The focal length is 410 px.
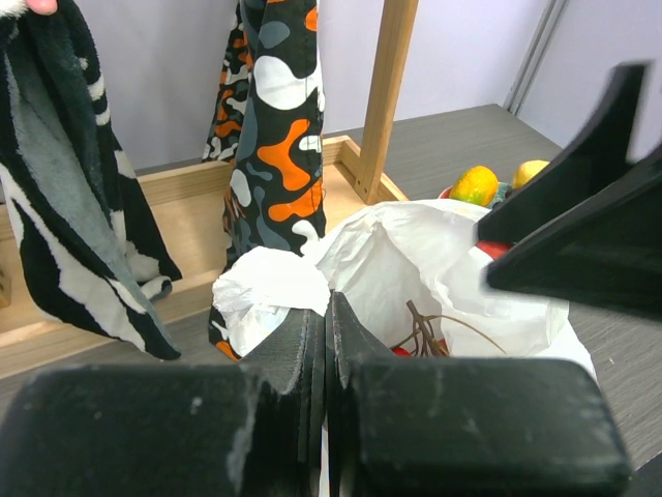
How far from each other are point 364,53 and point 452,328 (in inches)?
22.42

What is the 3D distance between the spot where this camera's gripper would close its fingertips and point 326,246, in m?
0.17

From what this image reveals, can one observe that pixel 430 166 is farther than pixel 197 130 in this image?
Yes

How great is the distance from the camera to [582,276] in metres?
0.17

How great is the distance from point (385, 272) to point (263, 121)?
19.4cm

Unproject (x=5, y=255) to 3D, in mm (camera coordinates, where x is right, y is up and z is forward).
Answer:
(-422, -6, 519)

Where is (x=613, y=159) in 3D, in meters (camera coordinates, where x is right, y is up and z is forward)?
(0.144, 0.046, 0.205)

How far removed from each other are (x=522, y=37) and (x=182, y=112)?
2.410 ft

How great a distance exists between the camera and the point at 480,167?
2.094 feet

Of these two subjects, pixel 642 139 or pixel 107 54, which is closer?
pixel 107 54

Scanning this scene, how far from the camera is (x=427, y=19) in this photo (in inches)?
29.33

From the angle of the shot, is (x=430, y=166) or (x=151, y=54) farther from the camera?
(x=430, y=166)

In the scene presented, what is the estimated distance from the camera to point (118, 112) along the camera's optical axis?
0.62m

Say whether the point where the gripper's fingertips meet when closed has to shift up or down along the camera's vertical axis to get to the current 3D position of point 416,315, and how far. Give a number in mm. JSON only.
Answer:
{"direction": "down", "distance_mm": 43}

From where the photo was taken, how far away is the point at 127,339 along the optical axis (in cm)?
39.8

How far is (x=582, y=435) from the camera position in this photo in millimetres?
31

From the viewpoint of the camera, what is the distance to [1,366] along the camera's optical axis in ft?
1.35

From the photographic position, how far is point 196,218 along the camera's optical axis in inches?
23.87

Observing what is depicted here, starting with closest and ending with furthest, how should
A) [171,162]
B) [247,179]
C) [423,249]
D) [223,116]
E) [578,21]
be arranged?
[247,179] < [423,249] < [223,116] < [171,162] < [578,21]

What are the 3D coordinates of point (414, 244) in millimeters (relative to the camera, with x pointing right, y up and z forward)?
(72, 5, 357)

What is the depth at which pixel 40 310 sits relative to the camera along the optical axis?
1.281ft

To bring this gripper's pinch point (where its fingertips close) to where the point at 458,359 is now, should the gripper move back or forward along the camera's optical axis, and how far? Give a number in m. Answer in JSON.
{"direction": "back", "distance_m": 0.114}

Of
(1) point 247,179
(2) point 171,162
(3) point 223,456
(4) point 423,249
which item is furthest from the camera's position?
(2) point 171,162

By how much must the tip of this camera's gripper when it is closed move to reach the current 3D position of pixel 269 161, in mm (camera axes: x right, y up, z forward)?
(-38, 78, 122)

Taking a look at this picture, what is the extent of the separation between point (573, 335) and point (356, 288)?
0.20m

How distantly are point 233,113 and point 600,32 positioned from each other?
72.2 centimetres

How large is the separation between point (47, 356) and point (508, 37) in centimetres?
98.5
